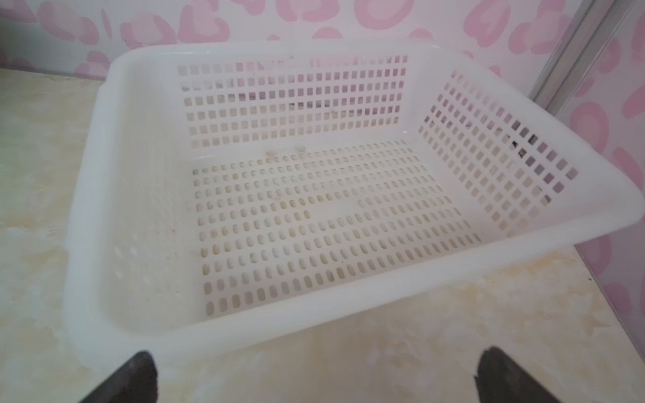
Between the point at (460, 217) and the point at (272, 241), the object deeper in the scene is the point at (460, 217).
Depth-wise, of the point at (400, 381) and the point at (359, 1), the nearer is the point at (400, 381).
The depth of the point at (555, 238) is 18.7 cm.
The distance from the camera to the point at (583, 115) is 40.8 cm.
